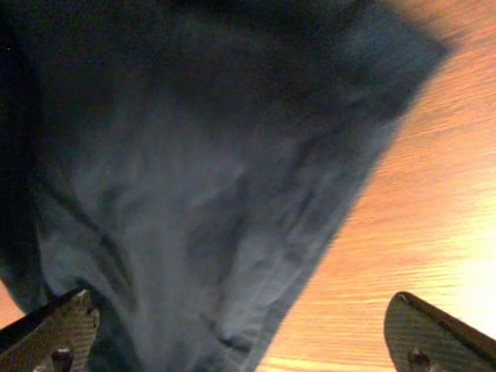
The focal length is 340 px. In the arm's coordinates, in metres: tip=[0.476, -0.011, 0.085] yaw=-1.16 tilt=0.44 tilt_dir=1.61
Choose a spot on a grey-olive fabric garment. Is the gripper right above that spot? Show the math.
Grey-olive fabric garment: at (220, 106)
Where the gripper would land: (311, 206)
Gap right in the picture ~ -0.053 m
Gap up in the picture ~ 0.051 m
Picture right, in the arm's axes = (cos(yaw), sin(yaw)) = (cos(-1.16), sin(-1.16)) = (0.399, -0.917)
Picture up, in the arm's axes = (-sin(yaw), cos(yaw)) = (0.917, 0.399)
Move = gap right * picture right + gap up * picture up = -0.053 * (0.399, -0.917) + 0.051 * (0.917, 0.399) = (0.026, 0.069) m
Goal = tip + move = (0.476, -0.011) + (0.026, 0.069) = (0.502, 0.058) m
Distance to move = sqrt(0.026**2 + 0.069**2) = 0.074 m
Lined up (within 0.02 m)? 0.074 >= 0.02, so no
